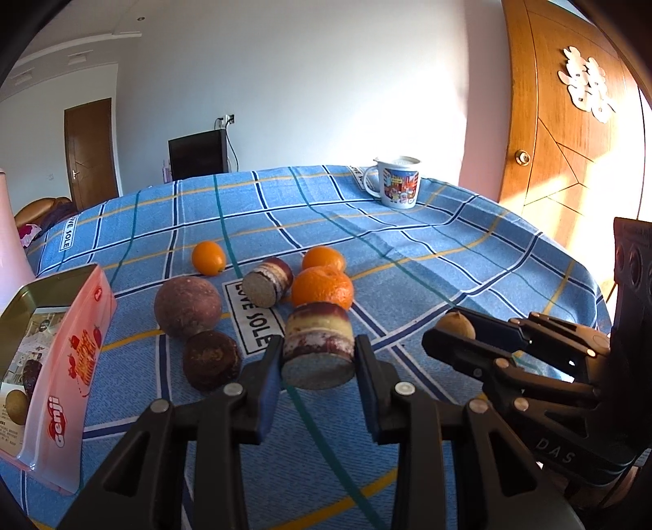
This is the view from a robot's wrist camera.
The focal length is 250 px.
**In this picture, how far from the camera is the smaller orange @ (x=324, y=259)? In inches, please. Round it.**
9 inches

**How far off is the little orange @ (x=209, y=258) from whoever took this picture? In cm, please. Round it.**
23 centimetres

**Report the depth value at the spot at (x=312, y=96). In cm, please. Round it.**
111 centimetres

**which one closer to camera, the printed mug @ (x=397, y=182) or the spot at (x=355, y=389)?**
the spot at (x=355, y=389)

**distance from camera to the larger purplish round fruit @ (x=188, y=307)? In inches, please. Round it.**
6 inches

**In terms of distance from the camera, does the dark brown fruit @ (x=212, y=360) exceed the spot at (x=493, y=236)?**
no

